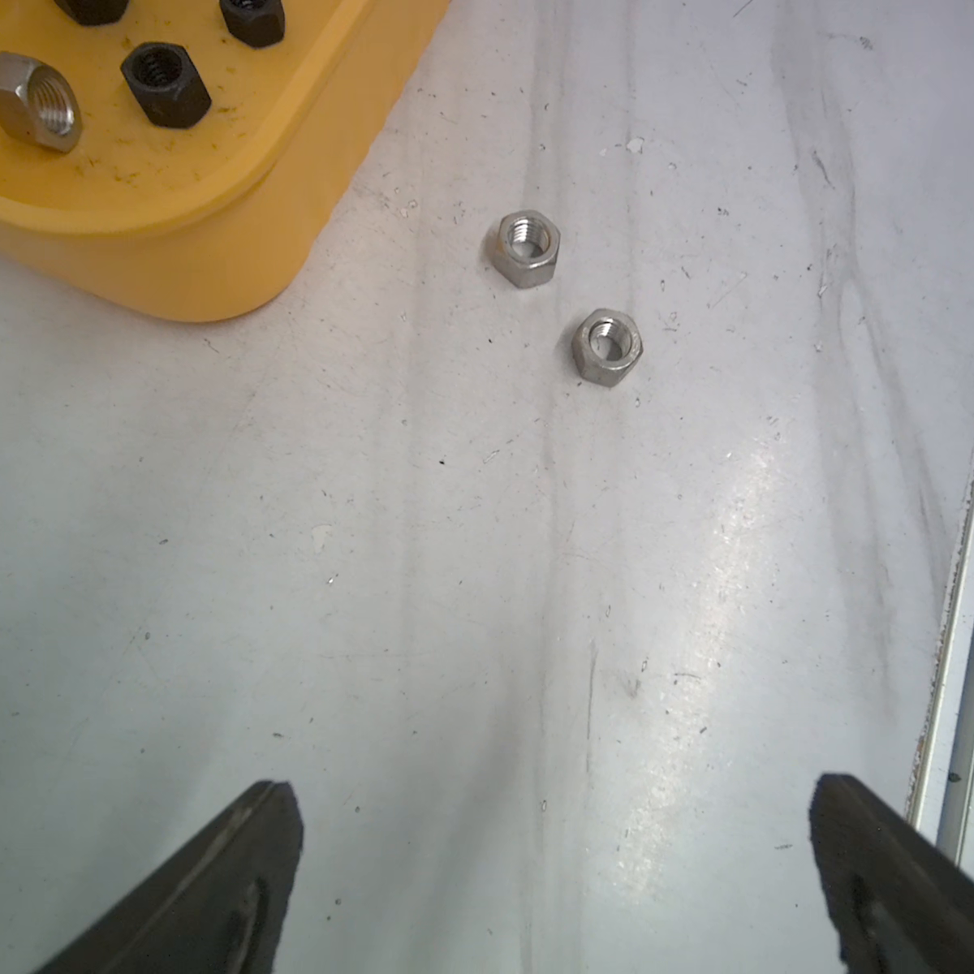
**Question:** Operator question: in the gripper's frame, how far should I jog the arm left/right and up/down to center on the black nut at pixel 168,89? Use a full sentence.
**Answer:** The gripper should go 12.7 cm to the left and 11.8 cm up.

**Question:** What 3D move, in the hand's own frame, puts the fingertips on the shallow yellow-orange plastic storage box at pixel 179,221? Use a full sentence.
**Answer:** Shift 8.6 cm to the left, 8.2 cm up and 8.4 cm forward.

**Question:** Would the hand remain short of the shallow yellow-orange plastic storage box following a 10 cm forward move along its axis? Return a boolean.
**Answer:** false

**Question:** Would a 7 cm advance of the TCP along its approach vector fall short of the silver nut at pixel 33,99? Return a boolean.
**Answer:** true

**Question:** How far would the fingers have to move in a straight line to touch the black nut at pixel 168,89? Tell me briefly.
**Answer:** That's about 23.9 cm.

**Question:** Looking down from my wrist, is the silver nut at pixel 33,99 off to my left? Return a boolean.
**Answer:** true

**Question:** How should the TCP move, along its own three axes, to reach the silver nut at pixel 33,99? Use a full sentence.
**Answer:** It's 16.4 cm to the left, 11.4 cm up and 15.2 cm forward in the gripper's frame.

